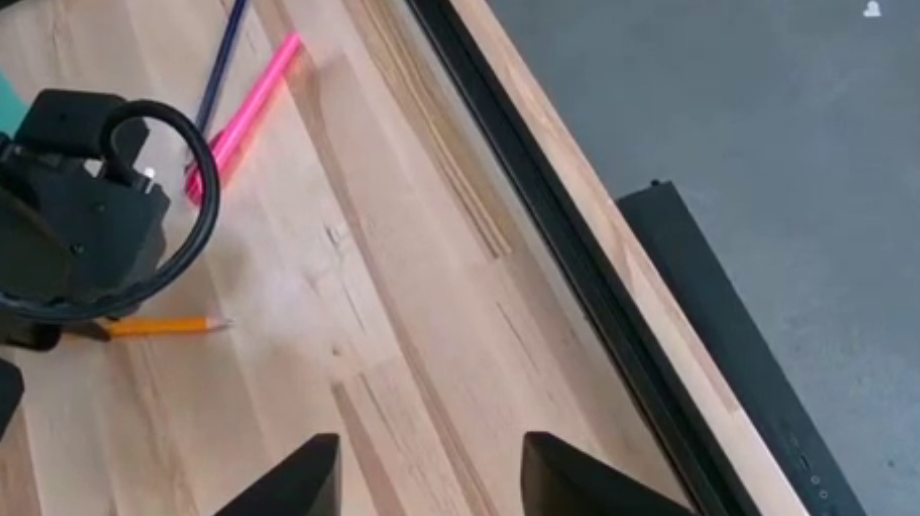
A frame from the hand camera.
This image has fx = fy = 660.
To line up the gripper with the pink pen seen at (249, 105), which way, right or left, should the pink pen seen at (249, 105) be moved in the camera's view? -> Right.
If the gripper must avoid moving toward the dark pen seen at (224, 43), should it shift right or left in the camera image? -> Right.
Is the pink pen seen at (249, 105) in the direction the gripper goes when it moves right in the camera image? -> No.
